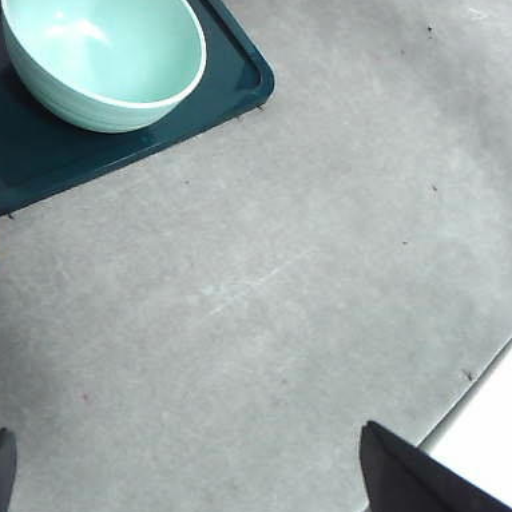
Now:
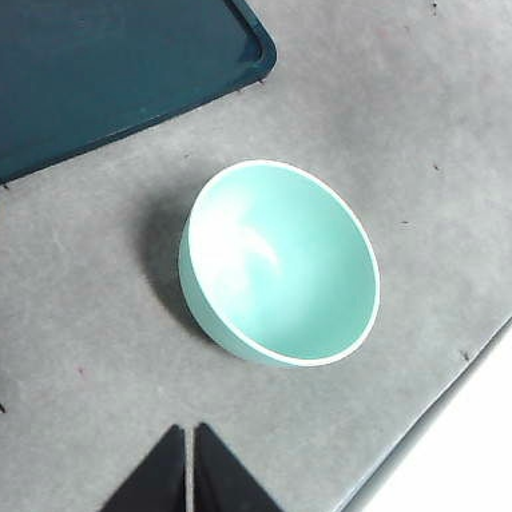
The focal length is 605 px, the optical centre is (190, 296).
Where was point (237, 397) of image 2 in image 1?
[241, 421]
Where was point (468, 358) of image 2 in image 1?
[471, 378]
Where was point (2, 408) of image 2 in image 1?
hidden
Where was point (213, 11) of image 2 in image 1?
[211, 40]
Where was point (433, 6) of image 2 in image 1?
[429, 29]
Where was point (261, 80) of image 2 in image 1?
[260, 106]
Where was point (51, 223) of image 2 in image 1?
[55, 251]
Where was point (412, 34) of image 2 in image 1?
[408, 57]
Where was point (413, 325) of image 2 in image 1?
[416, 346]
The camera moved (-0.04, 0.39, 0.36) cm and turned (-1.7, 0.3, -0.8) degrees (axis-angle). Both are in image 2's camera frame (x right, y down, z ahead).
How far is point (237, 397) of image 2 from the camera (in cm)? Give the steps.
Same point in image 1: (241, 421)
Lens distortion: small
Corrected for the turn = (241, 421) rotated by (1.7, -0.3, 0.8) degrees = (236, 403)
Shift in y = 403 - 397 = 6 px, too small to triangulate
Depth ≈ 35.0 cm
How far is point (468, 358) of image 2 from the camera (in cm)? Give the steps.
Same point in image 1: (471, 378)
Lens distortion: small
Corrected for the turn = (471, 378) rotated by (1.7, -0.3, 0.8) degrees = (465, 363)
Shift in y = 363 - 358 = 5 px, too small to triangulate
Depth ≈ 43.7 cm
